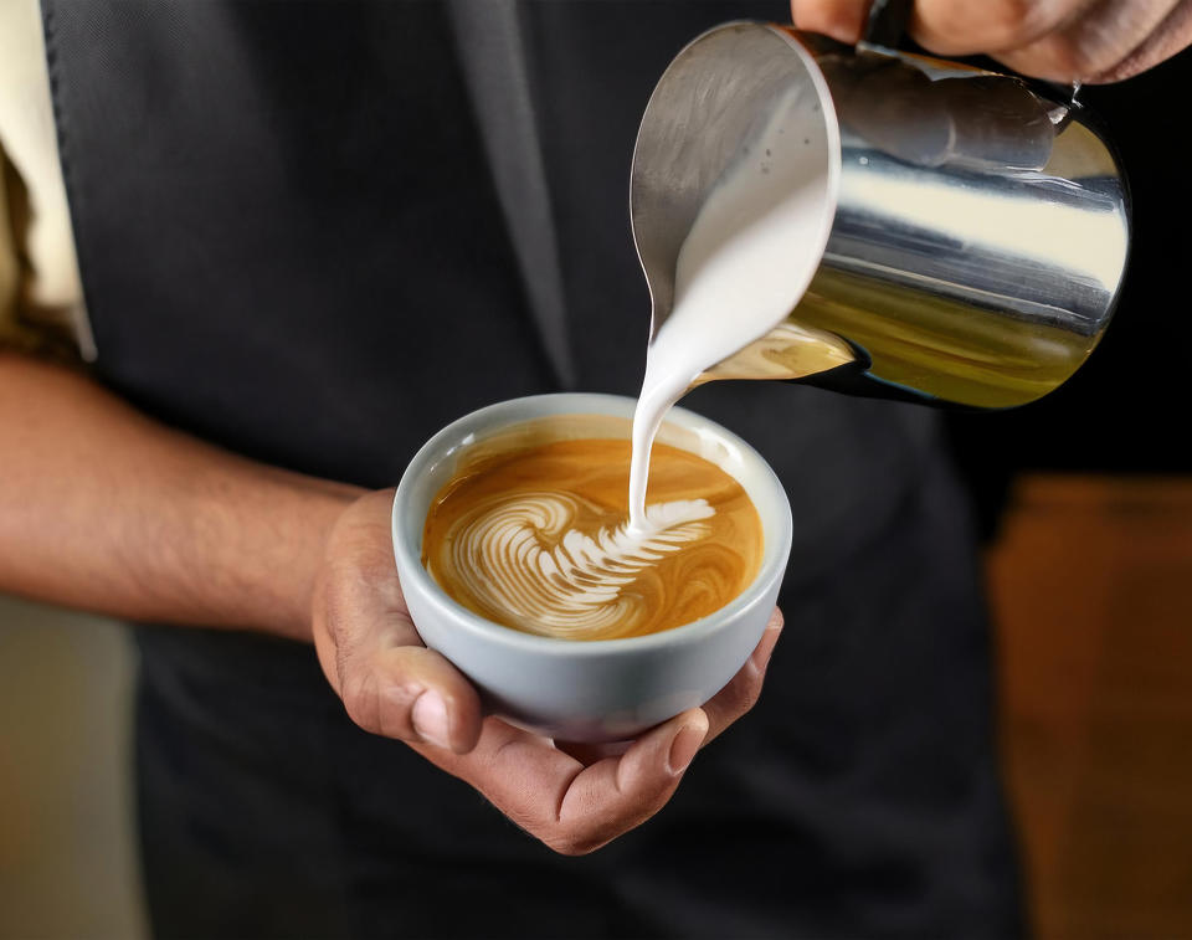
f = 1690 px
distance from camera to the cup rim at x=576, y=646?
406 mm
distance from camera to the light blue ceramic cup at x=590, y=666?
407 mm
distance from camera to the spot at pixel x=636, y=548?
483 mm
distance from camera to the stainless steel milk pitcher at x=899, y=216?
401 mm
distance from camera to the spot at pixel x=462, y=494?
492 mm
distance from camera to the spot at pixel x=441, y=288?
578 mm
